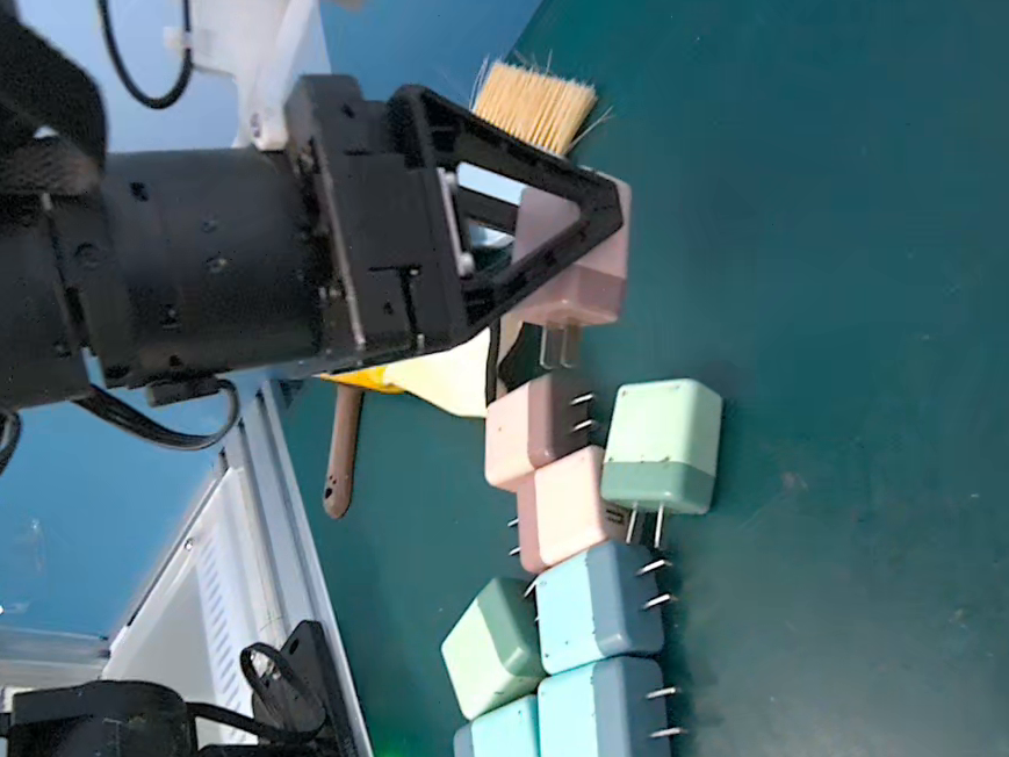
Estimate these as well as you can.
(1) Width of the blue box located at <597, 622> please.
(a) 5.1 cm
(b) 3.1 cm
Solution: a
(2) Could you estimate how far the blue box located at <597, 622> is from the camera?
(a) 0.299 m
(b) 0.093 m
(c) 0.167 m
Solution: a
